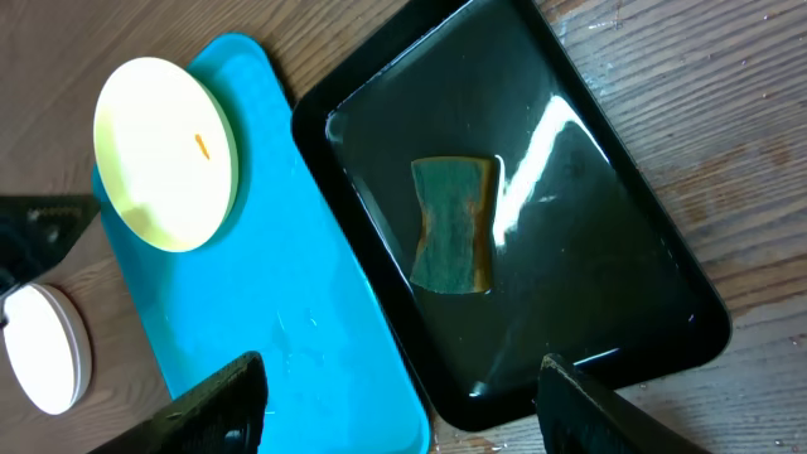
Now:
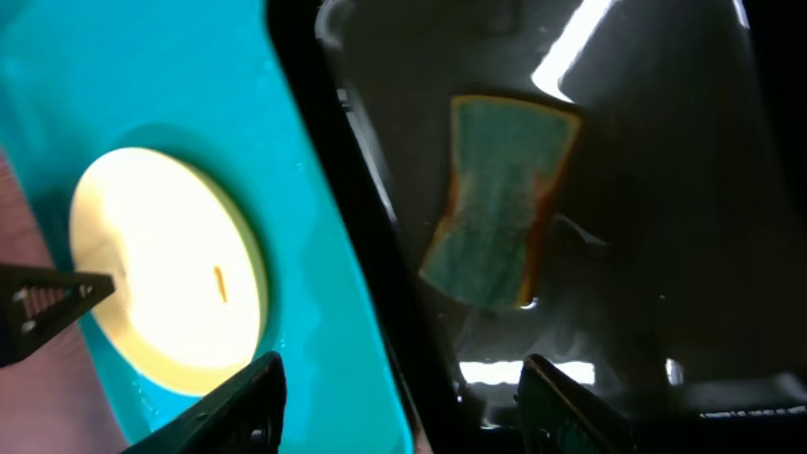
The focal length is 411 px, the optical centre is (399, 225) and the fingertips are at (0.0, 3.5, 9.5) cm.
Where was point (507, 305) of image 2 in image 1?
[469, 289]
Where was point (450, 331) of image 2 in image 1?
[438, 318]
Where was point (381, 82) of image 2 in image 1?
[369, 160]
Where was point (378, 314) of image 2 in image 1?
[387, 316]
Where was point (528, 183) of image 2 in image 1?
[465, 206]
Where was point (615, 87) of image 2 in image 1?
[510, 141]
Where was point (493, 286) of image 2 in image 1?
[456, 277]
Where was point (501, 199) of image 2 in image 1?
[449, 218]
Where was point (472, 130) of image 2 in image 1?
[424, 179]
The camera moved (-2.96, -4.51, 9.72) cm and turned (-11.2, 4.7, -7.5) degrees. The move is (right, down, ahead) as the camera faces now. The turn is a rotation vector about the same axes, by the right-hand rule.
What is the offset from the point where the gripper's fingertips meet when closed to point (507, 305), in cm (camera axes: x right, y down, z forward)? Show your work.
In image 1: (469, 289)
Lens distortion: small
With the camera's turn undone = (469, 289) rotated by (11.2, -4.7, 7.5) degrees = (431, 214)
Disparity in y = 214 - 305 = -91 px
Pixels from centre = 214 - 225 = -11 px
Depth = (focal length · move down - pixels from centre · move ahead) / disparity = (411 · (-4.51) - (-11) · 9.72) / (-91) = (-1853.61 - (-106.92)) / (-91) = -1746.69 / (-91) = 19.2 cm
Right of the camera = (x - centre x) · depth / focal length = (507 - 399) · 19.2 / 411 = 5.0 cm
Down from the camera = (y - centre y) · depth / focal length = (305 - 225) · 19.2 / 411 = 3.7 cm
Offset = (right, down, depth) - fingertips = (5.0, 3.7, 19.2) - (0.0, 3.5, 9.5) = (5.0, 0.2, 9.7) cm
Between the fingers? no
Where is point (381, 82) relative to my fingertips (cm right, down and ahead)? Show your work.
In image 1: (369, 160)
Lens distortion: small
With the camera's turn undone = (369, 160) rotated by (11.2, -4.7, 7.5) degrees = (347, 67)
Disparity in x = 347 - 381 = -34 px
Pixels from centre = 347 - 399 = -52 px
Depth = (focal length · move right - pixels from centre · move ahead) / disparity = (411 · (-2.96) - (-52) · 9.72) / (-34) = (-1216.56 - (-505.44)) / (-34) = -711.12 / (-34) = 20.9 cm
Right of the camera = (x - centre x) · depth / focal length = (381 - 399) · 20.9 / 411 = -0.9 cm
Down from the camera = (y - centre y) · depth / focal length = (82 - 225) · 20.9 / 411 = -7.3 cm
Offset = (right, down, depth) - fingertips = (-0.9, -7.3, 20.9) - (0.0, 3.5, 9.5) = (-0.9, -10.8, 11.4) cm
Between the fingers? no
